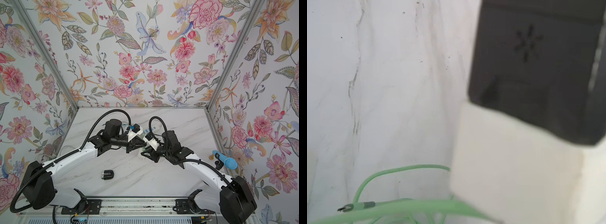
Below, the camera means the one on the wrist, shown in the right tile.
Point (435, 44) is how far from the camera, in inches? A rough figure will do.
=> 20in.
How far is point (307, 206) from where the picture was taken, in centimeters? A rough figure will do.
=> Roughly 36cm from the viewpoint.
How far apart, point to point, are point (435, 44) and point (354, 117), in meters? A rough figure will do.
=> Approximately 0.18m.
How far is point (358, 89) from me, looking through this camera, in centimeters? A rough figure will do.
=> That's 46cm.
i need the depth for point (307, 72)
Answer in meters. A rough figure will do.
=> Depth: 0.48m.
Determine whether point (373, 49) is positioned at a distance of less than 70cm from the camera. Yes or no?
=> Yes
